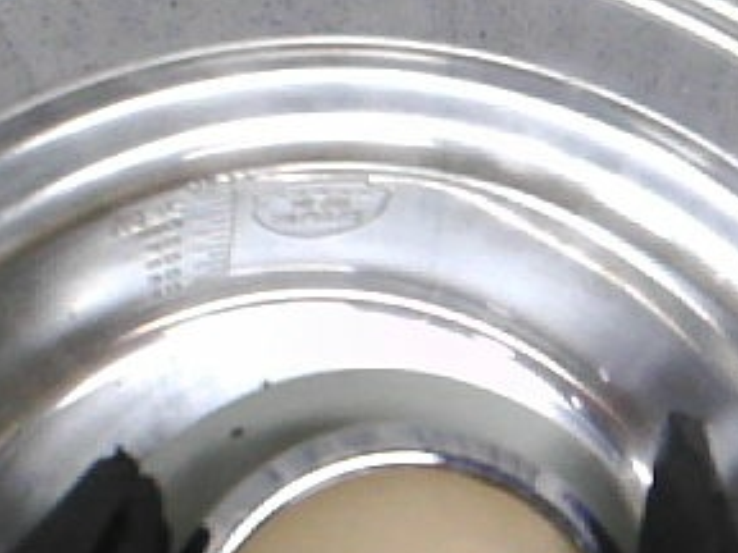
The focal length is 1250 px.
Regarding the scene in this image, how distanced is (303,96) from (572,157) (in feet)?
0.13

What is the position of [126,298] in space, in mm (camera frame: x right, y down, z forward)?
(-34, 3, 177)

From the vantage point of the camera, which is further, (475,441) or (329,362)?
(329,362)

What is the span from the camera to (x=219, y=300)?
0.589 ft

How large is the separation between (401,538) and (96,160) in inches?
3.33

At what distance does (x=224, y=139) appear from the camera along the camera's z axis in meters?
0.17

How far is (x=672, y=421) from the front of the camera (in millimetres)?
125

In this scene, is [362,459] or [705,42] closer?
[362,459]

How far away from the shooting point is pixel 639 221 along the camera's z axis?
0.18m

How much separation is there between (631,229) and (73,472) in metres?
0.09

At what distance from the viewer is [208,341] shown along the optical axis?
17.9 cm

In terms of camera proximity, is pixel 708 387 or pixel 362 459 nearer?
pixel 362 459

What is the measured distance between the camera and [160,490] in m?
0.12

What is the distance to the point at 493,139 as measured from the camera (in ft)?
0.58

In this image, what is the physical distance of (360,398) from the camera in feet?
0.42

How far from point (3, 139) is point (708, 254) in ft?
0.32

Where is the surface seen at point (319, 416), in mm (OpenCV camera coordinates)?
(-5, 14, 127)

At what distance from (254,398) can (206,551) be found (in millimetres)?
25

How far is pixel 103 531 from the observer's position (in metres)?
0.10

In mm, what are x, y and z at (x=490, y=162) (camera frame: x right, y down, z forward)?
(17, -16, 177)

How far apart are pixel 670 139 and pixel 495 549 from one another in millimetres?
93
